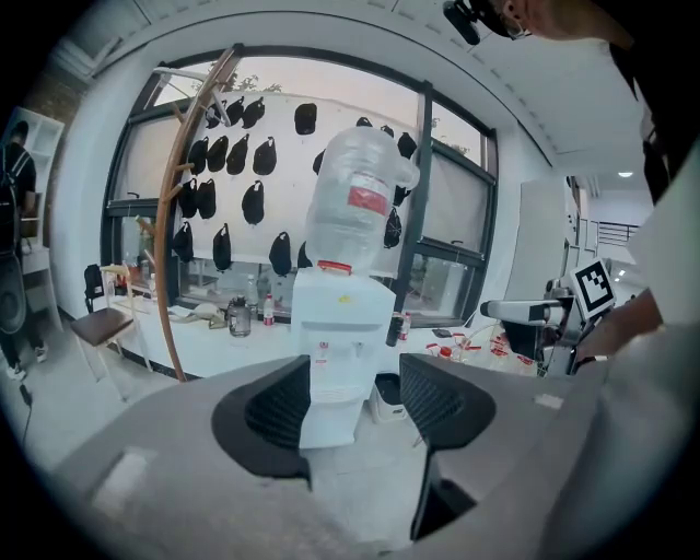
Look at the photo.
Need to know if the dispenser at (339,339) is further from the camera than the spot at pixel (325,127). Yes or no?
No
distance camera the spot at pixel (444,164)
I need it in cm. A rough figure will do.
Depth: 106 cm.
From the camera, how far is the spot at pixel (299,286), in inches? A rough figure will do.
The depth is 16 in.
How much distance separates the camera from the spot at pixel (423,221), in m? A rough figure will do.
The camera is 1.12 m from the spot at pixel (423,221).
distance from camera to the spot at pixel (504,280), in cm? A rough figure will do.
The camera is 114 cm from the spot at pixel (504,280).
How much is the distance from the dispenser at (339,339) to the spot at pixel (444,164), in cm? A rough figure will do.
Somewhere around 145 cm.
